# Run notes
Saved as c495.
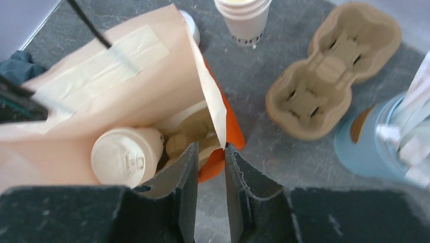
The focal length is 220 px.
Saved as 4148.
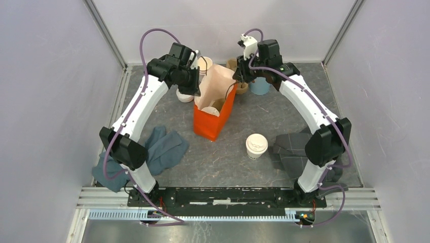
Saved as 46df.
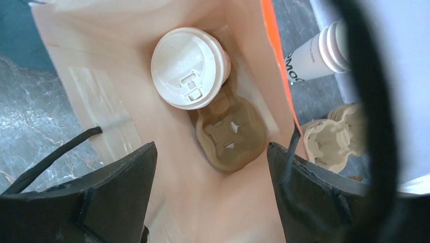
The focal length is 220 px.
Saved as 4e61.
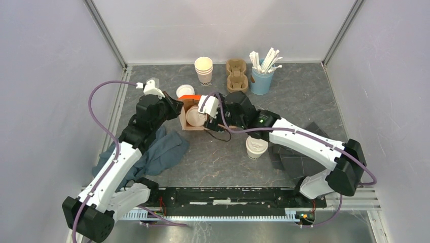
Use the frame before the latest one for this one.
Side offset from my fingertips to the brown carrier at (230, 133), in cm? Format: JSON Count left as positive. {"left_cm": -2.5}
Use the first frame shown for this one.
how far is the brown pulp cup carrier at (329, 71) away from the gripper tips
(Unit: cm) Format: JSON {"estimate_cm": 25.3}
